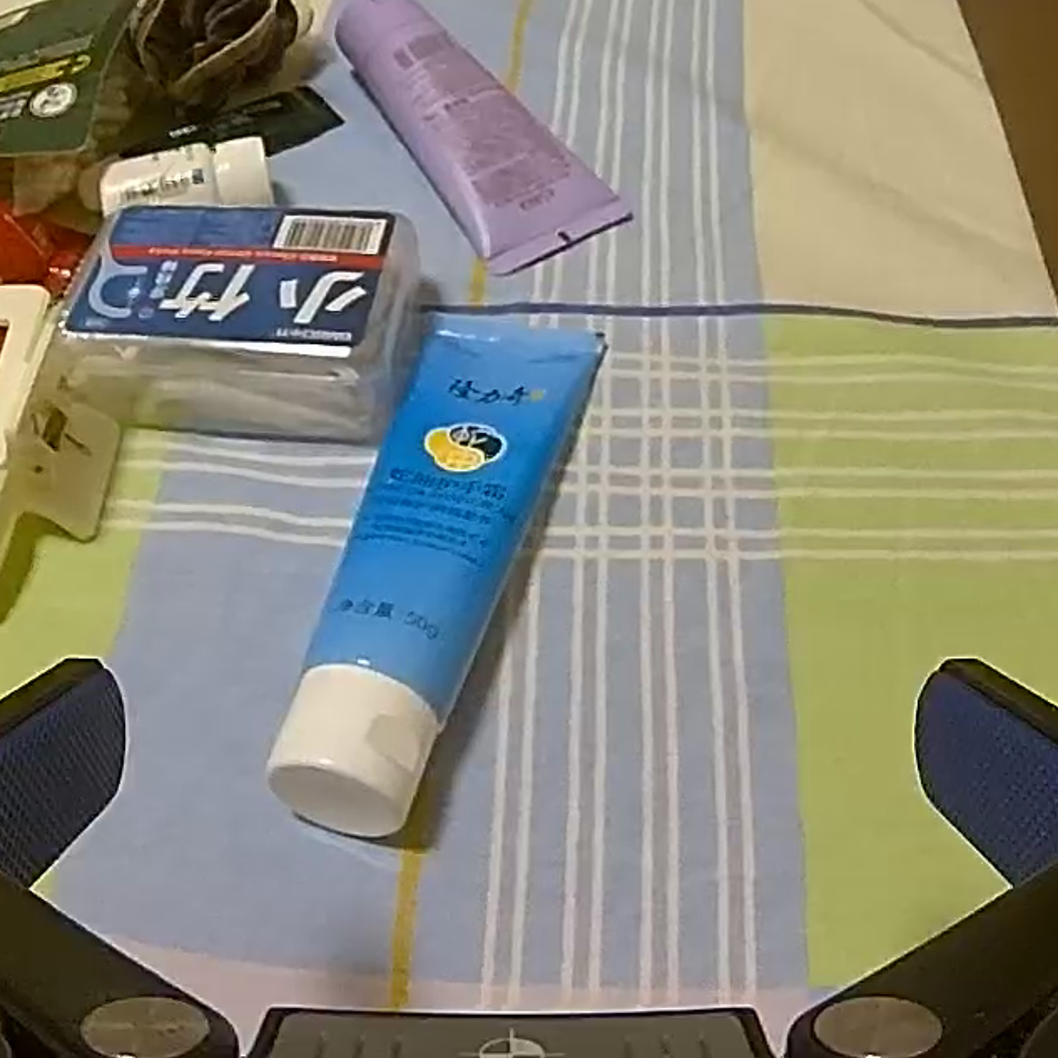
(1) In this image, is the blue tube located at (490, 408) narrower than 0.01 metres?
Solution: No
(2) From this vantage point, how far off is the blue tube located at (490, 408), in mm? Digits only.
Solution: 291
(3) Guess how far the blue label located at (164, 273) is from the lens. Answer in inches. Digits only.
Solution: 11.7
